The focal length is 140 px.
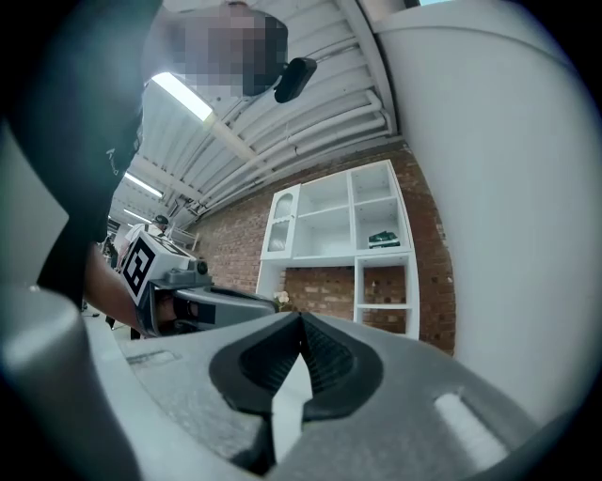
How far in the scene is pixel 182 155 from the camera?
214.8 cm

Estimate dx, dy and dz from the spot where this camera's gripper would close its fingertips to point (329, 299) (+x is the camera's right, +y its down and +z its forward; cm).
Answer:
(23.6, 44.5, 100.2)

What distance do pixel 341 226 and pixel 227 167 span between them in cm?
262.6

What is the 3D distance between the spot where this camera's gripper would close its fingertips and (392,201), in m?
0.973

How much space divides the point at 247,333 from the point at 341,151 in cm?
207.4

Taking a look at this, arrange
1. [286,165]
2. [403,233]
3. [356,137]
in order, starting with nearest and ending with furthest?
1. [403,233]
2. [356,137]
3. [286,165]

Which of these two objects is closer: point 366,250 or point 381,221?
point 366,250

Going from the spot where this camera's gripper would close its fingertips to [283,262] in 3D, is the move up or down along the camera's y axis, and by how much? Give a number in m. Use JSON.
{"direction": "down", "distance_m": 0.145}

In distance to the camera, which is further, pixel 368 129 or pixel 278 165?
pixel 278 165

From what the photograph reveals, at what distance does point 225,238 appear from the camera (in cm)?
239.7

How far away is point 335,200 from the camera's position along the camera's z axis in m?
1.360

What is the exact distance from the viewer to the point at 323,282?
1193 mm

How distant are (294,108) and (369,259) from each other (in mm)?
2051

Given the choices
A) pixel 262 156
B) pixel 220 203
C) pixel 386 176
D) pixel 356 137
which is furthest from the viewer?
pixel 220 203

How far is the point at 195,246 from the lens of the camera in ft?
10.008

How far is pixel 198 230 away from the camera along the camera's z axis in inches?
135.93

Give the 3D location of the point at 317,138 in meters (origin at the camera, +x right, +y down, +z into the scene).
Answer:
(0.192, -1.246, 1.540)

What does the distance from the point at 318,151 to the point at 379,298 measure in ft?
5.867

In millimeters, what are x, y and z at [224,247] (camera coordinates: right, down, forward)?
(-1348, 149, 2290)

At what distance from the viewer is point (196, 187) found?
306.2 centimetres

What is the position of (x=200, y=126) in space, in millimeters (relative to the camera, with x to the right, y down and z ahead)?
(-1654, -1848, 1663)

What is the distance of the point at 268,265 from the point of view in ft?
4.049

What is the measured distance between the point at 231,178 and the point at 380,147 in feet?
7.428

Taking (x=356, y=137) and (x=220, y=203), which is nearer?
(x=356, y=137)

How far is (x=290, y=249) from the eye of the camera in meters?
1.051

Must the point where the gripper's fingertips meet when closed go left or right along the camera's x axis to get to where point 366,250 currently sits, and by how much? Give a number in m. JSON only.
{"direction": "right", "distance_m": 0.375}

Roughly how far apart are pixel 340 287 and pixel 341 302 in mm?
121
